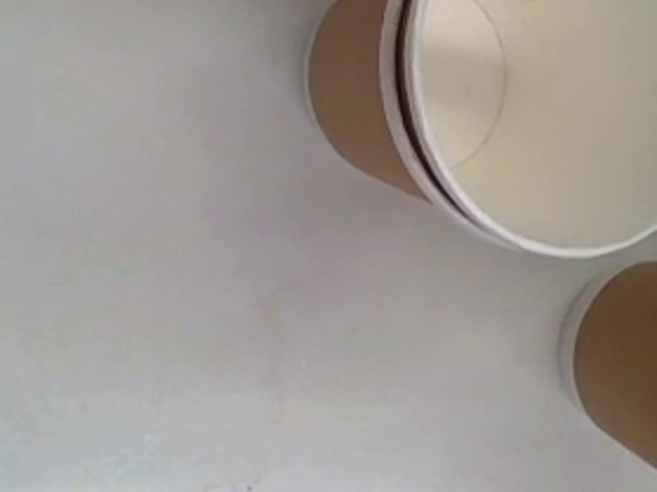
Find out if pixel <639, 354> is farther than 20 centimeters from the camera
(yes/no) yes
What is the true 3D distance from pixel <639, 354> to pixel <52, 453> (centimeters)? about 17.7 centimeters
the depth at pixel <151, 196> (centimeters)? about 27.4 centimeters
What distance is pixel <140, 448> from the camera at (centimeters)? about 28.3 centimeters
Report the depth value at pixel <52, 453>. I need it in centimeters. about 27.4 centimeters
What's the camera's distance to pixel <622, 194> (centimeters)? about 22.8 centimeters
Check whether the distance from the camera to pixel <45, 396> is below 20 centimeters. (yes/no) no
